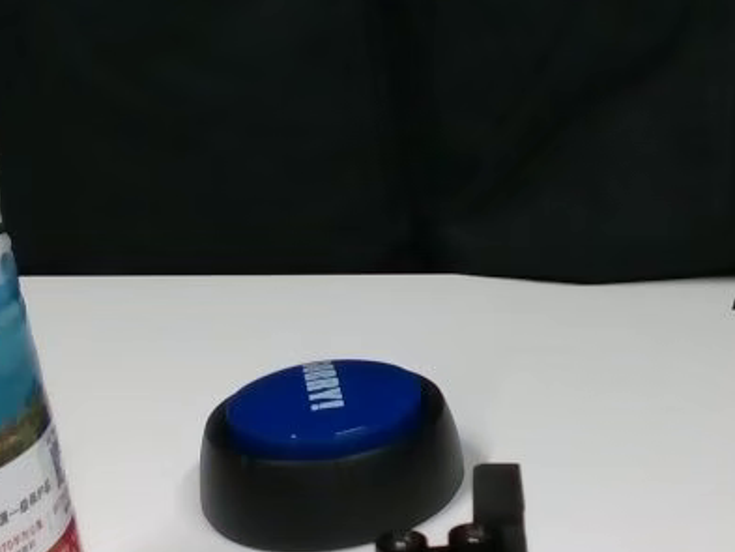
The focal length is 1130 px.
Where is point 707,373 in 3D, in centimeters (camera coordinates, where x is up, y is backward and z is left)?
(-3.9, -44.1, -13.6)

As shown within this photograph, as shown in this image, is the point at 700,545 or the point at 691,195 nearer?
the point at 700,545

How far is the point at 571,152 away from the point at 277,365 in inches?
6.95

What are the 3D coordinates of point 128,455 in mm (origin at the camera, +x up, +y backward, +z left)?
(-67, -428, 88)

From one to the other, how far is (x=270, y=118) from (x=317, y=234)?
67 millimetres

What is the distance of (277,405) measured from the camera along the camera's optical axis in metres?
0.367

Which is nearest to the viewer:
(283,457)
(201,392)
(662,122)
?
(283,457)

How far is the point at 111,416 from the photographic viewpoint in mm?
465

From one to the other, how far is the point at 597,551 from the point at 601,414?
3.75 inches

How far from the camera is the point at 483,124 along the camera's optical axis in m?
0.563

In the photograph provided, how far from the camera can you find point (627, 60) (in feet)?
1.711

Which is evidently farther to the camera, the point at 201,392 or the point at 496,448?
the point at 201,392

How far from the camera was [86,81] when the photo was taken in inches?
23.87

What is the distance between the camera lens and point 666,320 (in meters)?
0.501

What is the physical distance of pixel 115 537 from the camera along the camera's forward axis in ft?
1.209

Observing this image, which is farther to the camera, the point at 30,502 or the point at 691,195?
the point at 691,195

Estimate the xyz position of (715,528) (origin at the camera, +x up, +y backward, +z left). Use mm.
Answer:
(-76, -331, -104)

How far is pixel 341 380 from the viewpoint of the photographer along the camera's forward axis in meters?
0.376

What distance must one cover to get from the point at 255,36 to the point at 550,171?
0.163 metres

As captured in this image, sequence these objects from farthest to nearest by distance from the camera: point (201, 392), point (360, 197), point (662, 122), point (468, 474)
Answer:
point (360, 197)
point (662, 122)
point (201, 392)
point (468, 474)

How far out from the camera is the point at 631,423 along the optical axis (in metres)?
0.406

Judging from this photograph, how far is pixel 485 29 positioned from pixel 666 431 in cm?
23.3

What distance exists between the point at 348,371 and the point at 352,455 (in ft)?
0.158
